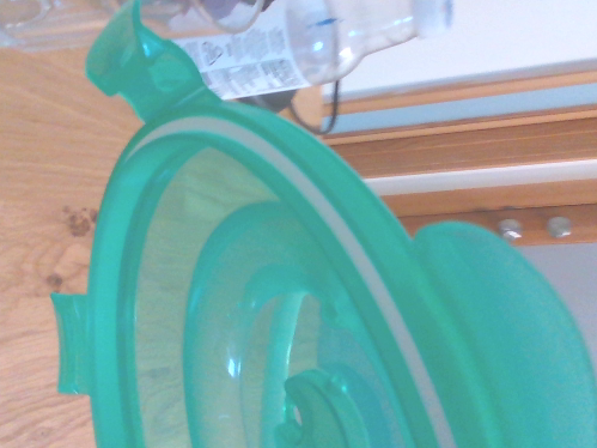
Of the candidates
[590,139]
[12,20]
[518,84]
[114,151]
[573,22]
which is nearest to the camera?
[12,20]

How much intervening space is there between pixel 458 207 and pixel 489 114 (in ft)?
1.278

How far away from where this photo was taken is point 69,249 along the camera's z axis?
0.420m

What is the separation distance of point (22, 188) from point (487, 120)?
5.297 ft

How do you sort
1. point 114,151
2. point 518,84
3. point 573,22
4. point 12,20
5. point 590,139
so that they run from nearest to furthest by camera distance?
point 12,20
point 114,151
point 573,22
point 518,84
point 590,139

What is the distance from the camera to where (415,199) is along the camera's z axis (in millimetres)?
2162

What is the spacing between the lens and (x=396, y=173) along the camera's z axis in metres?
1.999

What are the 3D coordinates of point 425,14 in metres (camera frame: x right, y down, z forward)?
(0.070, -0.116, 0.398)

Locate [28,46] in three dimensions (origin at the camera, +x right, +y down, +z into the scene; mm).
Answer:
(-140, -92, 378)

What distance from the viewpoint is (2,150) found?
0.380 metres

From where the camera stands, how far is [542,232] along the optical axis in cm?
203.9

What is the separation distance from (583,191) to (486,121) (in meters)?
0.348

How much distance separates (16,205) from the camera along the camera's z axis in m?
0.386

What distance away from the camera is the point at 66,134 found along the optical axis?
42.0 centimetres

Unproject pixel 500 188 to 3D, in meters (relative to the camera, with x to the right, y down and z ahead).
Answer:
(0.567, -0.099, 2.032)

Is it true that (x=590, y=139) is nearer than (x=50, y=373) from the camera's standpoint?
No

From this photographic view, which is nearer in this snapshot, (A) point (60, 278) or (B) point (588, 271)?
(A) point (60, 278)

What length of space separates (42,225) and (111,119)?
89 mm

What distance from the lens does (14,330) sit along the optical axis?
0.385 meters

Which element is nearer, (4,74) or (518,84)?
(4,74)

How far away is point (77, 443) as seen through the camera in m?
0.425

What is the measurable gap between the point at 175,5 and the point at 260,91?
13.1 centimetres

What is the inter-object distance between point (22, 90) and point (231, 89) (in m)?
0.123
